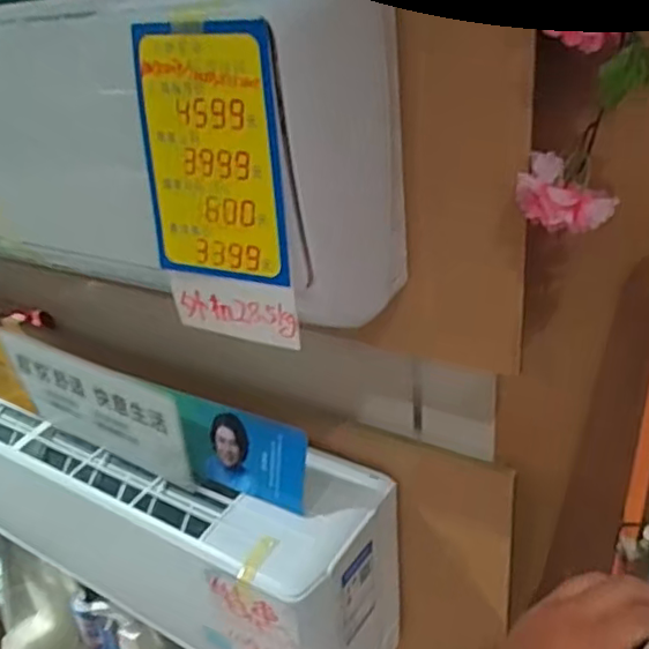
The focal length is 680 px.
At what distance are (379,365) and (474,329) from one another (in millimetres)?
399

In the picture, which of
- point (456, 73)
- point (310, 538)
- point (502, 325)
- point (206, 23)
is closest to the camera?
point (206, 23)

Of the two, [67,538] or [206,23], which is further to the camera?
[67,538]

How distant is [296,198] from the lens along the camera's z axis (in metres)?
0.47

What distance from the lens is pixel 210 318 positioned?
55.2 centimetres

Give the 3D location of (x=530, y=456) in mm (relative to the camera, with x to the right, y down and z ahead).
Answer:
(230, 147, 753)

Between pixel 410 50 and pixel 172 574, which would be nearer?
pixel 410 50

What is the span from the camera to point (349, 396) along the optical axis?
40.79 inches

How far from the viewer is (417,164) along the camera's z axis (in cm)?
60.1

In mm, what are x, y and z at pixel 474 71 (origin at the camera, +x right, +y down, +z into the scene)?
(121, -204, 545)

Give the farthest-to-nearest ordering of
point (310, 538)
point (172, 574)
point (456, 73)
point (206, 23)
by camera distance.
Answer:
point (172, 574) > point (310, 538) > point (456, 73) > point (206, 23)

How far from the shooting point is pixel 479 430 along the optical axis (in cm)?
77.7

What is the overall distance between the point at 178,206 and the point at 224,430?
13.35 inches

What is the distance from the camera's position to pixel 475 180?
57.8 centimetres

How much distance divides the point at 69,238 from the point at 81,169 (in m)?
0.21

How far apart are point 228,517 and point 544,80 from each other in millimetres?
542

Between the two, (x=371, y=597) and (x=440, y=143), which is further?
(x=371, y=597)

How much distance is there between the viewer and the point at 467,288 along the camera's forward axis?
613mm

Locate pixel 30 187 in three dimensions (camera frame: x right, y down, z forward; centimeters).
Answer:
(-60.9, -28.4, 140.0)

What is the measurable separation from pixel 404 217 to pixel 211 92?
0.768 ft

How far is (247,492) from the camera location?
30.49 inches

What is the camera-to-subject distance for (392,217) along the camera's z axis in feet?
1.92

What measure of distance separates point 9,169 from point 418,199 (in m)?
1.01
